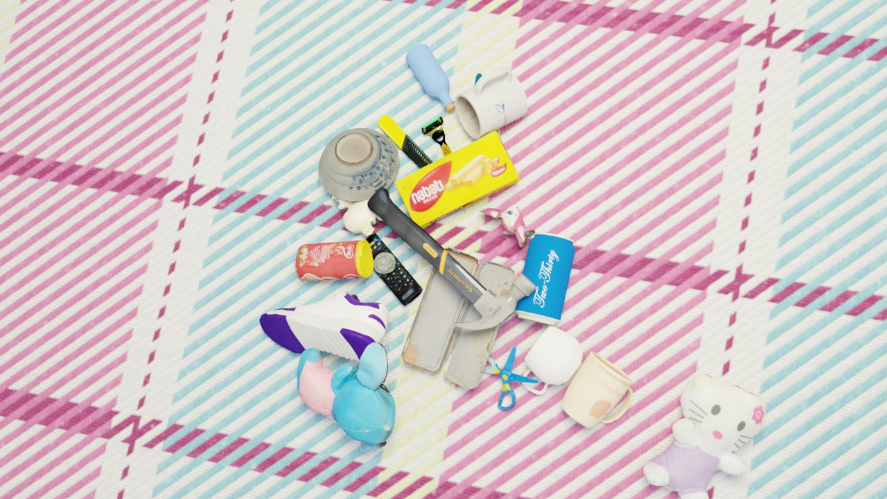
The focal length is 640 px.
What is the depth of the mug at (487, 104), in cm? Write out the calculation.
Edges: (458, 118), (521, 84)
True span ≈ 12.3 cm
Span in the image = √((521 - 458)² + (118 - 84)²) = 72 px
Distance from the camera = focal length × true span / span in the image = 640 × 12.3 / 72 = 109.3 cm
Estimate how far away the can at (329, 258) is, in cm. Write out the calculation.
Edges: (295, 262), (373, 259)
True span ≈ 13.7 cm
Span in the image = √((373 - 295)² + (262 - 259)²) = 78 px
Distance from the camera = focal length × true span / span in the image = 640 × 13.7 / 78 = 112.4 cm
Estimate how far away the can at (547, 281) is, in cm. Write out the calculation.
Edges: (554, 235), (535, 321)
True span ≈ 15.0 cm
Span in the image = √((554 - 535)² + (321 - 235)²) = 88 px
Distance from the camera = focal length × true span / span in the image = 640 × 15.0 / 88 = 109.1 cm
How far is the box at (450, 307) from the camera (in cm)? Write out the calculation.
Edges: (490, 261), (450, 382)
True span ≈ 21.8 cm
Span in the image = √((490 - 450)² + (382 - 261)²) = 127 px
Distance from the camera = focal length × true span / span in the image = 640 × 21.8 / 127 = 109.9 cm
